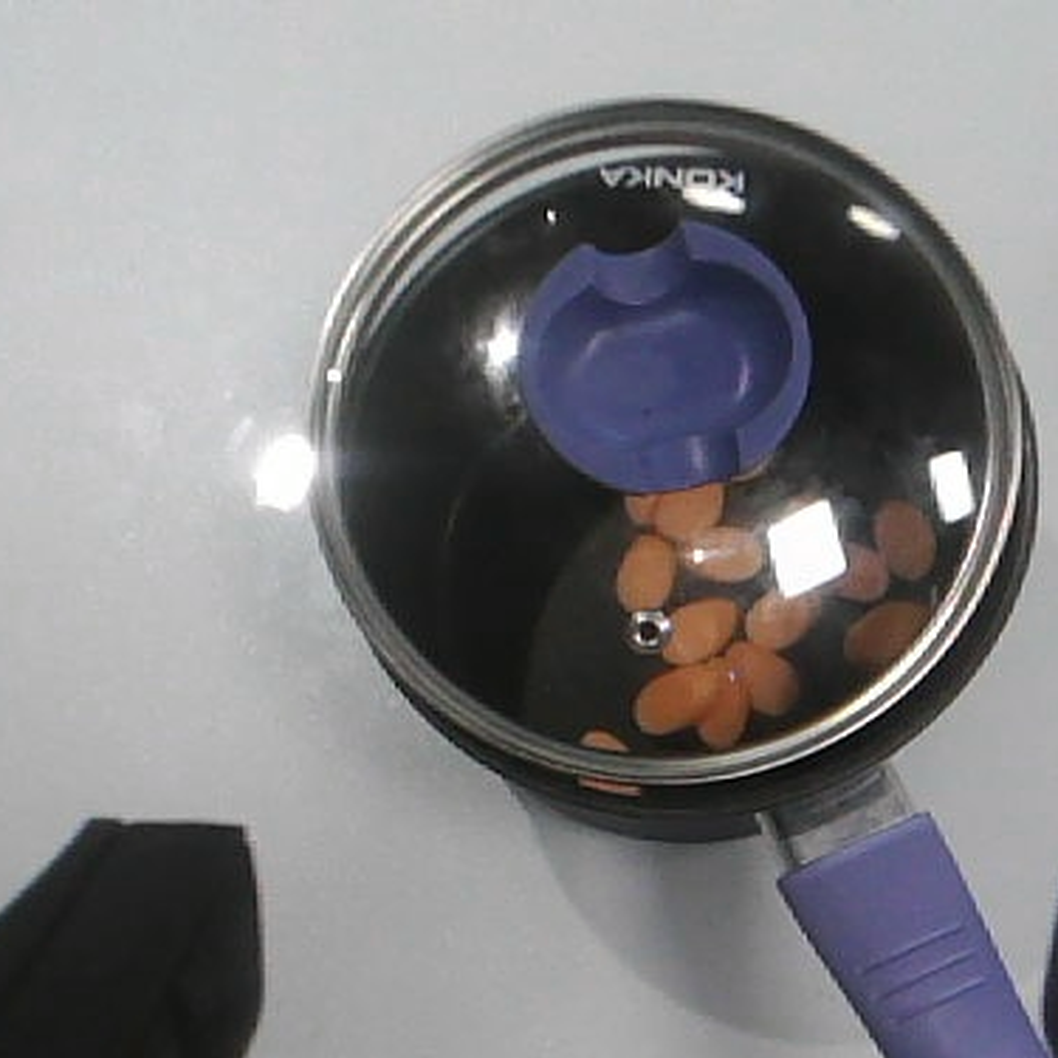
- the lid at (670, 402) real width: 170 millimeters.
